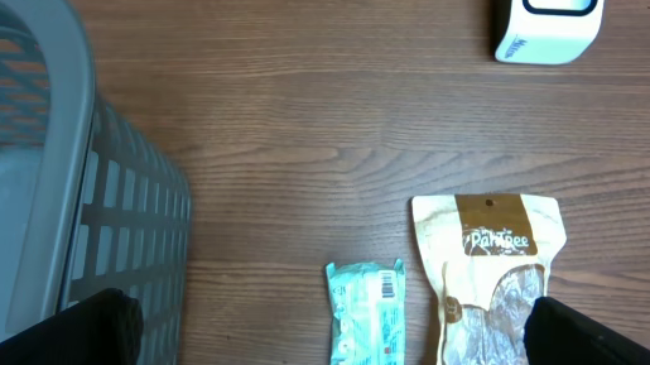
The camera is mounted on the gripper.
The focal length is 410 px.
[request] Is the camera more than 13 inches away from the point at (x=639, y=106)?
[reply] Yes
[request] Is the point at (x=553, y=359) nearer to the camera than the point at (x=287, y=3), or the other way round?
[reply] The point at (x=553, y=359)
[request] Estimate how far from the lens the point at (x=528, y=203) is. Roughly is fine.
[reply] 16 inches
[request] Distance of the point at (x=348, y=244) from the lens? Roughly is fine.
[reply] 17 inches
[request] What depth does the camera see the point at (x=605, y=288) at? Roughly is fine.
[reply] 16 inches
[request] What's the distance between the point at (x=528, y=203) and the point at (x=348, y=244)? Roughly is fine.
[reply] 7 inches
